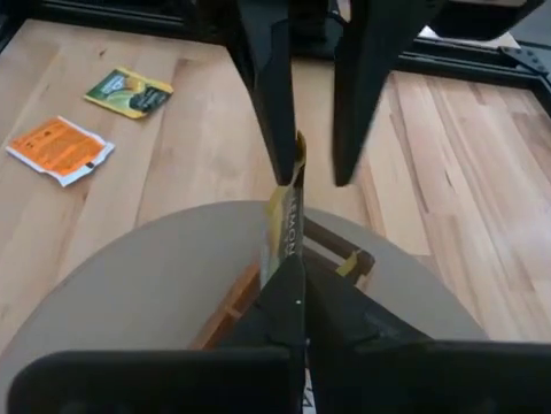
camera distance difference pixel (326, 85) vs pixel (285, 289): 40.6 cm
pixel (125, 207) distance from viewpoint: 32.5 cm
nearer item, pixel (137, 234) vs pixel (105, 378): pixel (105, 378)
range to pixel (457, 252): 36.1 cm
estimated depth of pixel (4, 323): 25.1 cm
